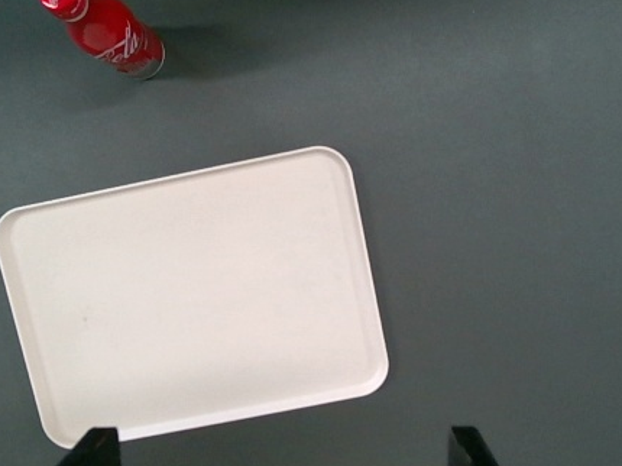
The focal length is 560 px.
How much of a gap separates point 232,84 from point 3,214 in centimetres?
27.5

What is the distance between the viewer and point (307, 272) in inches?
22.99

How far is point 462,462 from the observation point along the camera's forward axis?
0.395ft

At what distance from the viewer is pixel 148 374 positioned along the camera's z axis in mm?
593

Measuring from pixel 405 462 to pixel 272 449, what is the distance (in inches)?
5.74

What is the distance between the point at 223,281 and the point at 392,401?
0.730 feet

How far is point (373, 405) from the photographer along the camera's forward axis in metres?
0.596

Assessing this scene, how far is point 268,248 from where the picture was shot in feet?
1.909

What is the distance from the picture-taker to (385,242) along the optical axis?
58.3cm

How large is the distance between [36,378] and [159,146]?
0.282m

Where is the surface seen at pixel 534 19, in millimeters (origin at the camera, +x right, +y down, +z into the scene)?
(227, -216, 566)

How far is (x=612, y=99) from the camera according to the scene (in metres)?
0.572

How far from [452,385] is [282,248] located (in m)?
0.234

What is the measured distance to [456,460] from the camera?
13.3 cm

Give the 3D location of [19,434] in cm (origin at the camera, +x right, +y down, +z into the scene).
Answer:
(-31.8, 22.0, 59.9)

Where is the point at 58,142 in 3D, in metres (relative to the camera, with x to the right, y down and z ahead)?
(-0.260, -0.093, 0.576)

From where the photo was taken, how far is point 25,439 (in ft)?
1.966

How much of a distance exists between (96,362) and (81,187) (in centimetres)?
18.7
